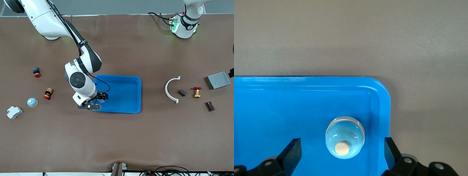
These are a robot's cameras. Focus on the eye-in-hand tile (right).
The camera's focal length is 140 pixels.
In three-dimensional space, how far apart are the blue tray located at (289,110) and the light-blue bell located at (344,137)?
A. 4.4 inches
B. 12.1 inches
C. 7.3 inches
A
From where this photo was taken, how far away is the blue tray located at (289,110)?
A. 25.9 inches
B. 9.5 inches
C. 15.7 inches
B
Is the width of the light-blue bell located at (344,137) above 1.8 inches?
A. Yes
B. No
A
